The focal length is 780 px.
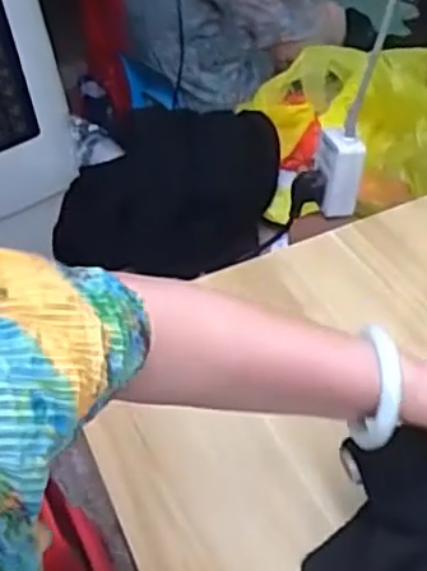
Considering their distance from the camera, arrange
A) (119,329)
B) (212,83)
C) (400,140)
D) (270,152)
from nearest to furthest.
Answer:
(119,329) → (400,140) → (270,152) → (212,83)

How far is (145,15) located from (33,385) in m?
1.59

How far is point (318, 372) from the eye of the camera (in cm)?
43.5

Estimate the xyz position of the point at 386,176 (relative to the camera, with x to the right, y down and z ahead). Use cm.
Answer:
(21.6, -13.6, 96.4)

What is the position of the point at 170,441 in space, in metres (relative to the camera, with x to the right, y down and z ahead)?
(-0.034, 0.124, 0.620)

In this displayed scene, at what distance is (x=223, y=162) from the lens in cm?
108.9

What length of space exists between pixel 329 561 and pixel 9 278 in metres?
0.32

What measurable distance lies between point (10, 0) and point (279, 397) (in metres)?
1.09

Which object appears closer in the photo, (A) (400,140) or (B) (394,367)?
(B) (394,367)

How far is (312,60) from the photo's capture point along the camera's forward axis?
1.15m

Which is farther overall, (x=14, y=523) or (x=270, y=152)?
(x=270, y=152)

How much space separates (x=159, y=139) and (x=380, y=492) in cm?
75.6

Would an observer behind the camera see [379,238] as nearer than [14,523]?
No

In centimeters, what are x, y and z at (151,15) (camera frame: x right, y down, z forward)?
(-13.6, -58.9, 170.1)

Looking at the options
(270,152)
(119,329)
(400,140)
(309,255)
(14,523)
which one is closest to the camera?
(14,523)

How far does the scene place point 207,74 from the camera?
1.77 metres

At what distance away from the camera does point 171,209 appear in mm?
1104

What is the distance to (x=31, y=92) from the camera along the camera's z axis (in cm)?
138.6

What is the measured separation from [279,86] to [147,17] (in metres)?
0.68

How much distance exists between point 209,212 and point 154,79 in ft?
2.64

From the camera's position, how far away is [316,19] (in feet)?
6.24

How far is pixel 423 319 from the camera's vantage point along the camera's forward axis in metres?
0.72

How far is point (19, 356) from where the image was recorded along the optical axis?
0.28 meters
